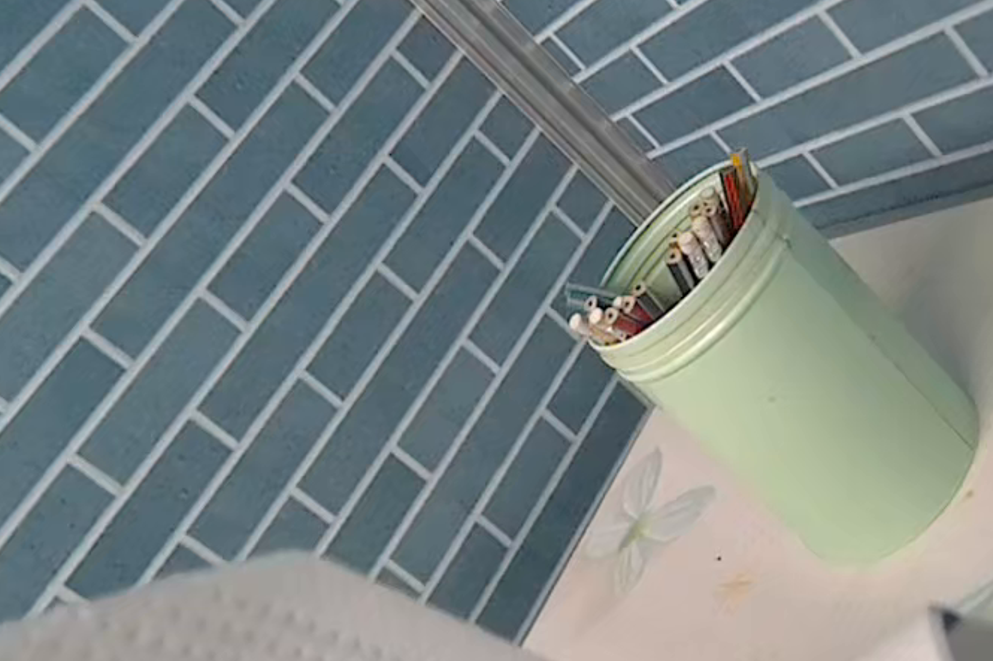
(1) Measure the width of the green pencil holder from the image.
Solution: 98 millimeters wide.
